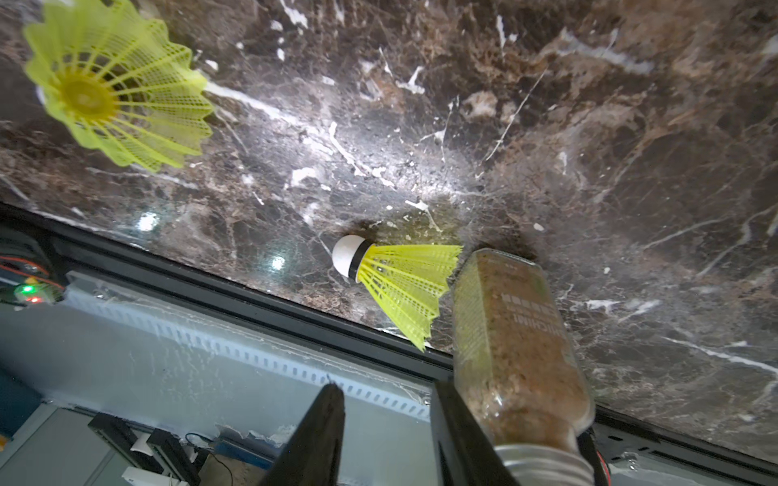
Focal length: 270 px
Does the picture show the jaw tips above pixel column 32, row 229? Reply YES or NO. NO.
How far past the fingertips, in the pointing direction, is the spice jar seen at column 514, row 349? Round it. Roughly 0.03 metres ahead of the tips.
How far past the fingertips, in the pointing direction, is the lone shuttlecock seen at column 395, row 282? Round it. Roughly 0.07 metres ahead of the tips.
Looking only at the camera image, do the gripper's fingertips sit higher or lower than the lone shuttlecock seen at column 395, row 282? The gripper's fingertips are lower in the camera image.
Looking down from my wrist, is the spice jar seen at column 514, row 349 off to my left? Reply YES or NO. NO
